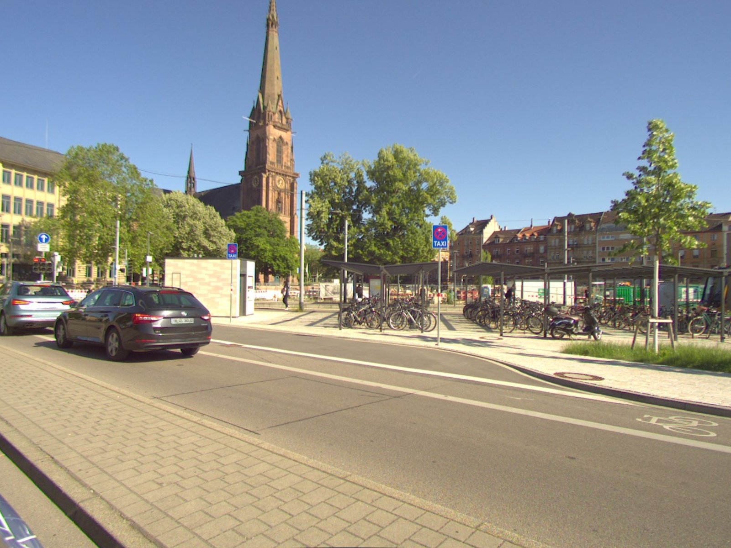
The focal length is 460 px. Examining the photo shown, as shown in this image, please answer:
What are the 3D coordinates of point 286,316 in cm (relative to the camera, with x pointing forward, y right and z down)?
(2452, -428, 223)

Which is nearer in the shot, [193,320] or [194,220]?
[193,320]

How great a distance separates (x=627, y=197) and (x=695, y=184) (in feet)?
5.22

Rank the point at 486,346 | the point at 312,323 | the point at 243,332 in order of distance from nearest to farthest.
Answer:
1. the point at 486,346
2. the point at 243,332
3. the point at 312,323

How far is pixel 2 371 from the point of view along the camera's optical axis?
6.91m

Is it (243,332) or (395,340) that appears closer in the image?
(395,340)

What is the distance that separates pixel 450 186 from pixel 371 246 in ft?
42.6

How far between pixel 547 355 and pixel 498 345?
8.09 ft

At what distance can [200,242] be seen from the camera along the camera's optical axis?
70.7 metres

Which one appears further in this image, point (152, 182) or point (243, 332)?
point (152, 182)

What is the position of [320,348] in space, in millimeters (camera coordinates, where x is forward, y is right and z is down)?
(11917, -1174, 1899)

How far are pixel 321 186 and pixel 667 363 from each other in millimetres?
54809

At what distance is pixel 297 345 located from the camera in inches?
485

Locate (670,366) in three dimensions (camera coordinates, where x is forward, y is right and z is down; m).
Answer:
(10.04, 6.54, 1.93)

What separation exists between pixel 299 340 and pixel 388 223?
44587 millimetres

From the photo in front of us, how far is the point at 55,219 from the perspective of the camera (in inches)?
2398

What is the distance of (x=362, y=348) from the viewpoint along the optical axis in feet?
39.1

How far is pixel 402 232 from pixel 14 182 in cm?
5991

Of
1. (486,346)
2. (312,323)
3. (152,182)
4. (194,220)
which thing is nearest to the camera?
(486,346)

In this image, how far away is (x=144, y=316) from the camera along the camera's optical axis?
8.40m

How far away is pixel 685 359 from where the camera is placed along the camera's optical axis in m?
10.3

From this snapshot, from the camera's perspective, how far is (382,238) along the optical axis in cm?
6153

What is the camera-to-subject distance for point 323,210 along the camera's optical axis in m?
59.6
